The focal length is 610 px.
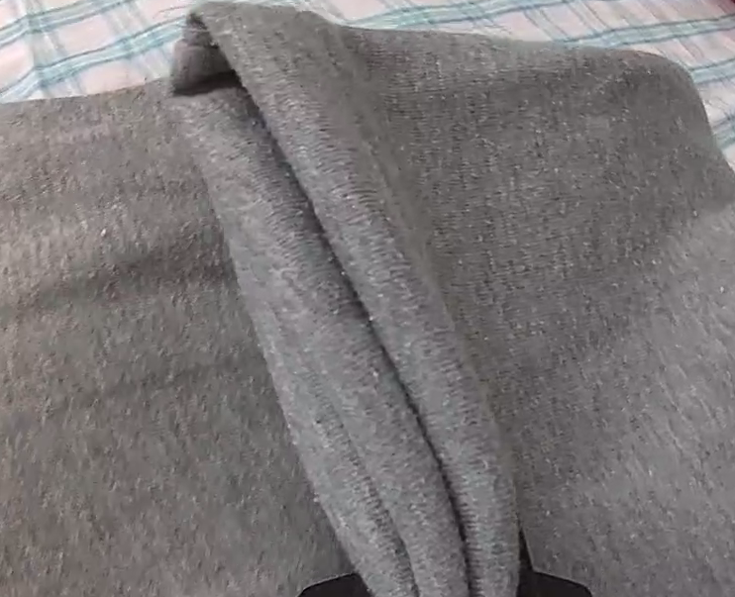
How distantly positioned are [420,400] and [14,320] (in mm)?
92

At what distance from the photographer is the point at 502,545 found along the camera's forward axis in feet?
0.274

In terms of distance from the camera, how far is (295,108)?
99 mm

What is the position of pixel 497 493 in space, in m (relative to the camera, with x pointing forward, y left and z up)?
(0.086, -0.019, -0.029)

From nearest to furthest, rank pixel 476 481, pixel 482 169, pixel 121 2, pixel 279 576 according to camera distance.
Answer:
pixel 476 481
pixel 279 576
pixel 482 169
pixel 121 2

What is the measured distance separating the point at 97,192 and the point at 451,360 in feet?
0.324

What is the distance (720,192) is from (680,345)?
0.058 meters

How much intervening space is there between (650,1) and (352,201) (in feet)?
1.015

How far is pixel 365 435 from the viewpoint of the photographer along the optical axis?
0.089 metres

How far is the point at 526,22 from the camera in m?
0.250

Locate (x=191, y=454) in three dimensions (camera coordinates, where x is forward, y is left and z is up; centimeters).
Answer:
(11.9, 3.7, -3.1)

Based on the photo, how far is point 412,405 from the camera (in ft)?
0.299

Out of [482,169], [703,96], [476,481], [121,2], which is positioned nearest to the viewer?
[476,481]

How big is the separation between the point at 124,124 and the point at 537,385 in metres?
0.123

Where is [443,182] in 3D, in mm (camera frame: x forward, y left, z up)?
(128, -16, 25)

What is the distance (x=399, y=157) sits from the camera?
12.1 cm

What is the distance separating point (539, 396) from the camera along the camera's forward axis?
126 millimetres

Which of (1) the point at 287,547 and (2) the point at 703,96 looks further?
(2) the point at 703,96

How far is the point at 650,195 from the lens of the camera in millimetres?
148

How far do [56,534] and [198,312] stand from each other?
0.186ft

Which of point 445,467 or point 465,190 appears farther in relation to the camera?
point 465,190

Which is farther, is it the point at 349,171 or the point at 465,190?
the point at 465,190

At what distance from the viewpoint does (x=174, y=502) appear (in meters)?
0.113
